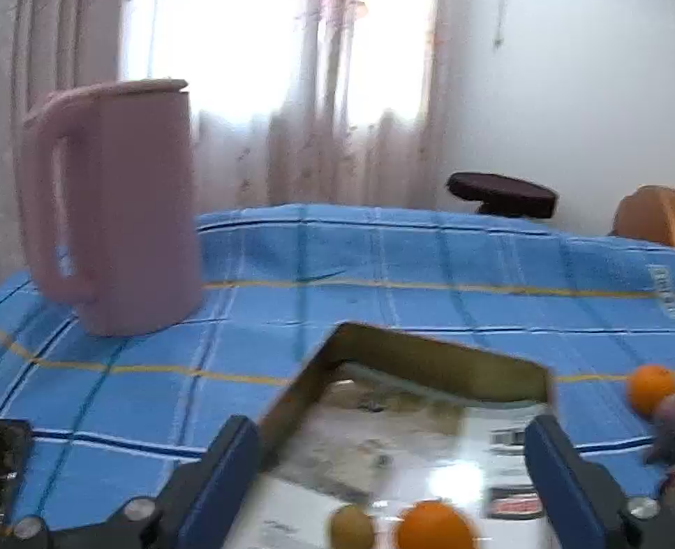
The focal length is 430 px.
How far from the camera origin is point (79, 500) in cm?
18.0

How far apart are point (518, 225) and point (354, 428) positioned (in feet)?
1.160

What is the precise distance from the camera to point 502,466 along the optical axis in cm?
21.9

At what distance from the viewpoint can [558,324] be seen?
1.254 ft

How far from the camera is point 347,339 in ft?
0.951

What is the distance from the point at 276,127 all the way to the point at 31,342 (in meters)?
1.237

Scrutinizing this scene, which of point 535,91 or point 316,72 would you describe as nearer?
point 316,72

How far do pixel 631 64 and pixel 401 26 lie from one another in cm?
137.0

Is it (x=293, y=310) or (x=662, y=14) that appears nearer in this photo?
(x=293, y=310)

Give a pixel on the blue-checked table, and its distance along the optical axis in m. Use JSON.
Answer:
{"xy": [276, 265], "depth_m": 0.453}

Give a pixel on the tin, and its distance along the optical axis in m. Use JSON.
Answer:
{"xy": [437, 362], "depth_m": 0.275}

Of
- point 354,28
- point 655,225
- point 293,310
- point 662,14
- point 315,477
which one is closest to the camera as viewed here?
point 315,477

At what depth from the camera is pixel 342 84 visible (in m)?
1.551

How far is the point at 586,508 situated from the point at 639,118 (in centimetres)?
268.8

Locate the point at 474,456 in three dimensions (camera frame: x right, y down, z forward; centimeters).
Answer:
(8.0, 10.8, 22.9)

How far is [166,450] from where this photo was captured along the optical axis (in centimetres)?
22.2

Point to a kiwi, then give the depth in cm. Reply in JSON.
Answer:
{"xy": [351, 533], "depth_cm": 16.1}

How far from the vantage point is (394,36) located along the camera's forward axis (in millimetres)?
1856

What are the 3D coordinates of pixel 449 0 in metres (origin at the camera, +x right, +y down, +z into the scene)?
(0.595, -1.633, 2.078)

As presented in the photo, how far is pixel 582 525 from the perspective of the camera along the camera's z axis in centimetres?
6.6
